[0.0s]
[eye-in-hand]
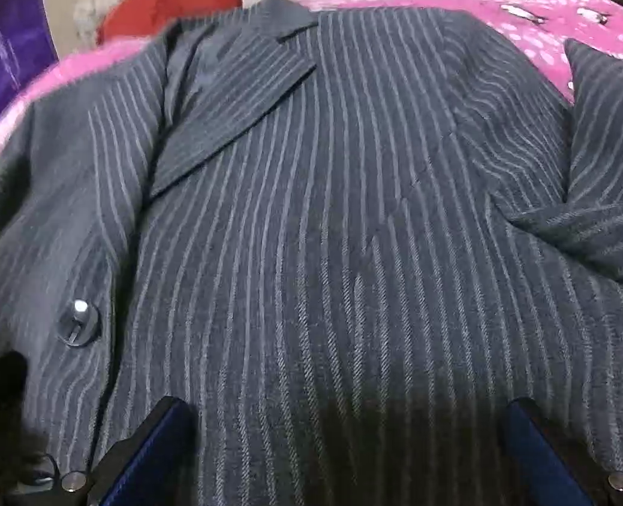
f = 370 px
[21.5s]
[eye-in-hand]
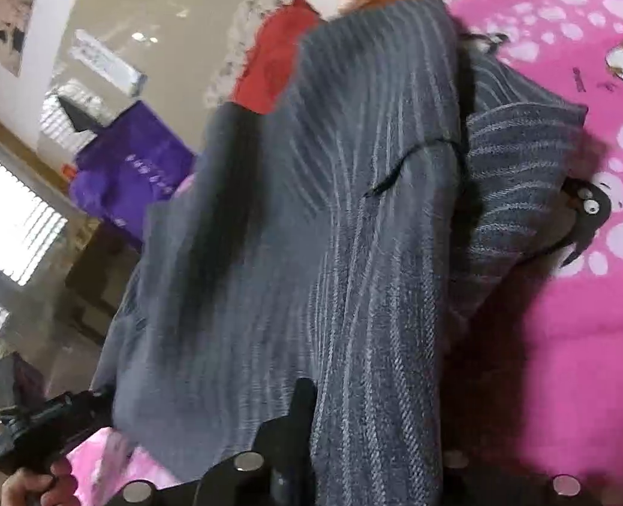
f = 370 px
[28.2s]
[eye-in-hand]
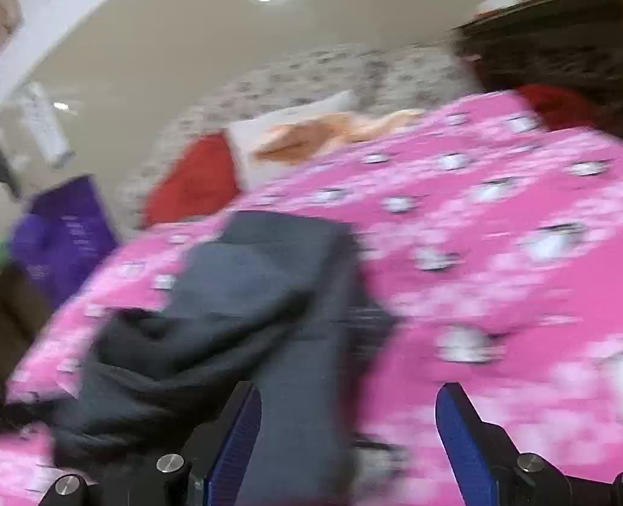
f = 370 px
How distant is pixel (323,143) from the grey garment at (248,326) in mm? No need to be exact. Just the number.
755
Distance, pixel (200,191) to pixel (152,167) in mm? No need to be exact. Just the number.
352
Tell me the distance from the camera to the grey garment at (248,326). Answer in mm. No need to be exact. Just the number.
271
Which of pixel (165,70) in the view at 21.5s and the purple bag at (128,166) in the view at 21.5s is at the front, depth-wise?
purple bag at (128,166) in the view at 21.5s
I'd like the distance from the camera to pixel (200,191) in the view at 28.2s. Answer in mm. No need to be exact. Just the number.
1120
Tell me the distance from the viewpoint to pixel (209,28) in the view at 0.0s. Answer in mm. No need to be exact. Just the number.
261
